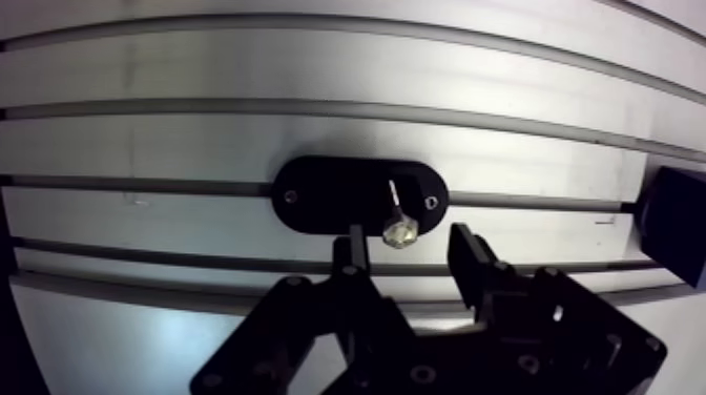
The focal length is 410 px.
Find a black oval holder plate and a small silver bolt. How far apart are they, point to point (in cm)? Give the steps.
Black oval holder plate: pixel (314, 196), depth ≈ 22.9 cm
Small silver bolt: pixel (399, 226), depth ≈ 19.3 cm
Offset across the image ≈ 4.5 cm
Depth offset = 22.9 - 19.3 = 3.6 cm
Straight-line distance = √(offset across the image² + depth offset²) = √(4.5² + 3.6²) = 5.8 cm
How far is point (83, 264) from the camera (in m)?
0.25
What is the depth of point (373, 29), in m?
0.22
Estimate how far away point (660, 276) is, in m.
0.28
